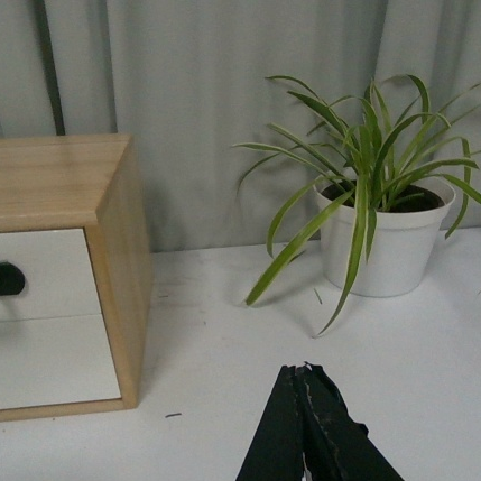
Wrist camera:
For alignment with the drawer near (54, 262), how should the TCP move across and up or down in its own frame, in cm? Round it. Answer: left by 16cm, down by 10cm
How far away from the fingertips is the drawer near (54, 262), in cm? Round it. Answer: roughly 31cm
